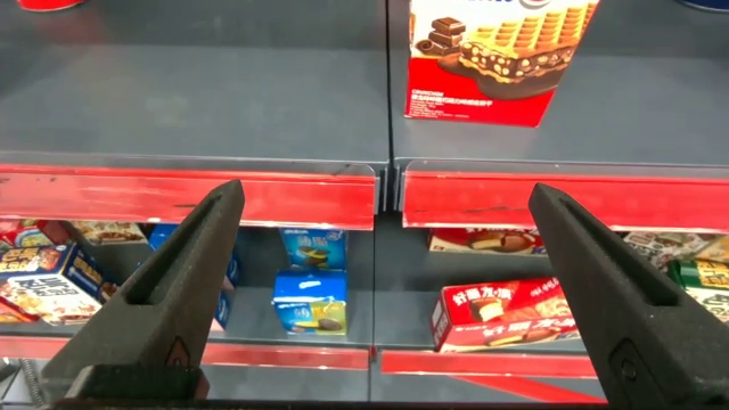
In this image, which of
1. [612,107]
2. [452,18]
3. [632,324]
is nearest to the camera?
[632,324]

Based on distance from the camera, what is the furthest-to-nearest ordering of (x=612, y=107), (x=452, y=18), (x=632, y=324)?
(x=612, y=107)
(x=452, y=18)
(x=632, y=324)

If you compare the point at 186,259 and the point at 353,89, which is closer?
the point at 186,259

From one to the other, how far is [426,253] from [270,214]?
46.9cm

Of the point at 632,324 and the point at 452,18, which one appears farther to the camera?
the point at 452,18

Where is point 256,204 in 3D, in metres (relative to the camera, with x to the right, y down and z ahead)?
(-0.074, -0.001, 0.258)

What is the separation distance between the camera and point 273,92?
0.296 metres

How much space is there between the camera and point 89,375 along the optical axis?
6.0 centimetres

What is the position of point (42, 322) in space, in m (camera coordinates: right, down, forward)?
(-0.488, 0.178, 0.563)

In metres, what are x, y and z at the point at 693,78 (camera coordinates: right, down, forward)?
(0.278, -0.108, 0.313)

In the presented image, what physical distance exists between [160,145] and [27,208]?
10.0cm

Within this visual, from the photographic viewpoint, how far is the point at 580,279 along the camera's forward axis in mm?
98

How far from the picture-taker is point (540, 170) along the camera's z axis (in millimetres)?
251

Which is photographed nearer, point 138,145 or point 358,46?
point 138,145

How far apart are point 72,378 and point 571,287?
0.113 metres

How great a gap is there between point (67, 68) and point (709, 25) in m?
0.594

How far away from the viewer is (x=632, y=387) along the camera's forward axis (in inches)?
3.10

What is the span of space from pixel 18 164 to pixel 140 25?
0.601 ft

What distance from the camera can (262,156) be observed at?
0.254 metres

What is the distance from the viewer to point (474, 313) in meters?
0.507

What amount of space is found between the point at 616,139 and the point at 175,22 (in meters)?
0.395

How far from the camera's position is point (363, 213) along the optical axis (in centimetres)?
25.9

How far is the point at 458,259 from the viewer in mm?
679
